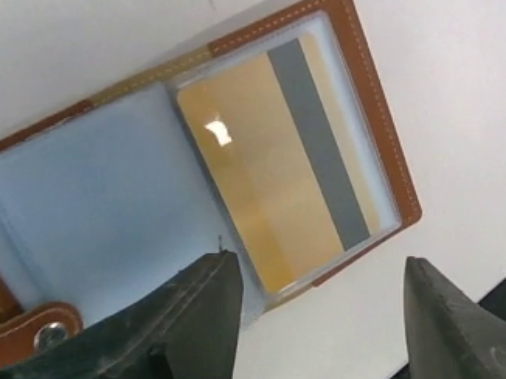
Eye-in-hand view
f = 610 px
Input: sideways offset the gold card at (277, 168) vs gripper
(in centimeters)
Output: Left by 1.8 cm
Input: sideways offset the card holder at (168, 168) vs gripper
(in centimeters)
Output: Left by 5.3 cm
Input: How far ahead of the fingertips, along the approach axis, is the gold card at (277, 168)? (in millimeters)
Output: Around 67 mm
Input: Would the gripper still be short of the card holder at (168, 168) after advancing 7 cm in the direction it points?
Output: No
